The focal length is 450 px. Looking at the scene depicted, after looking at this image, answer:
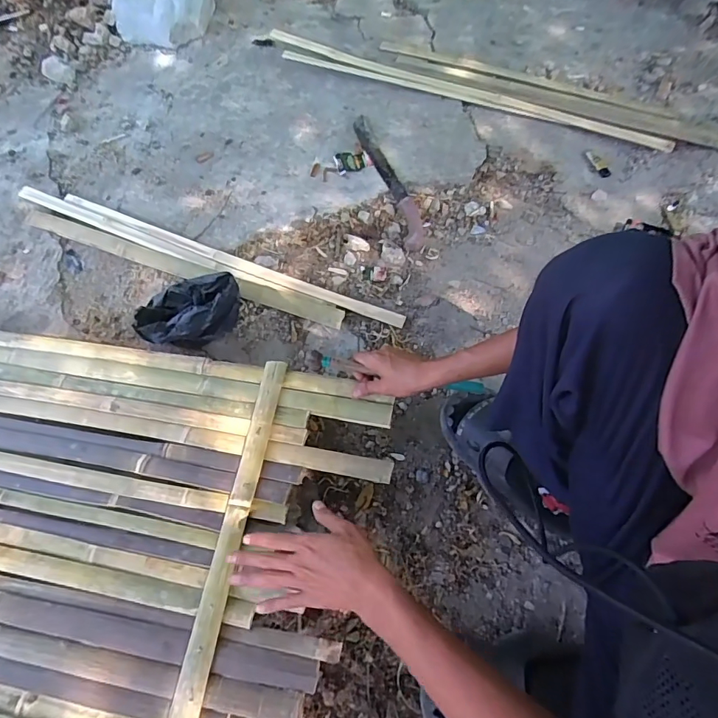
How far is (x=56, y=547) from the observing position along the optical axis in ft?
2.132

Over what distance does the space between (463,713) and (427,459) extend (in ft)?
1.369

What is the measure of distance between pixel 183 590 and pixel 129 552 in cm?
10.2

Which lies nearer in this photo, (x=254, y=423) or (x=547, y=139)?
(x=254, y=423)

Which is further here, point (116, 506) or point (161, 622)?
point (116, 506)

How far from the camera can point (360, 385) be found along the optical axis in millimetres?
718

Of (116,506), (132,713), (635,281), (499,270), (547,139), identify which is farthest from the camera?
(547,139)

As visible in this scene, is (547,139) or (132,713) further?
(547,139)

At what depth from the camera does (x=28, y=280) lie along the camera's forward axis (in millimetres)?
987

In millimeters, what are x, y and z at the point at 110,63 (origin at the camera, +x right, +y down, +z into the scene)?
(-731, -873, 1329)

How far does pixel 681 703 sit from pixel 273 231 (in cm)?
96.1

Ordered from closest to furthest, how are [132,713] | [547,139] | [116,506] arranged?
[132,713], [116,506], [547,139]

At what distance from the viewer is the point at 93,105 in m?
1.251

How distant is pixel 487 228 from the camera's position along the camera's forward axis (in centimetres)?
100.9

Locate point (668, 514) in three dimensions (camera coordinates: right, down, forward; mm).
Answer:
(318, 160, 464)

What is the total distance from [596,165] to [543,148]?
0.130 m

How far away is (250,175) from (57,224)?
451mm

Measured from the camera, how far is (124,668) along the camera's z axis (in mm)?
570

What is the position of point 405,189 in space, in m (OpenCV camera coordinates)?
(0.107, -0.386, 1.028)

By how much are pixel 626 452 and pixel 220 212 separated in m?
0.937

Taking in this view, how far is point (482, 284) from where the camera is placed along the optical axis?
944mm

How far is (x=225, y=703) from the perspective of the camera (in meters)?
0.540

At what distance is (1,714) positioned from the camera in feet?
1.820
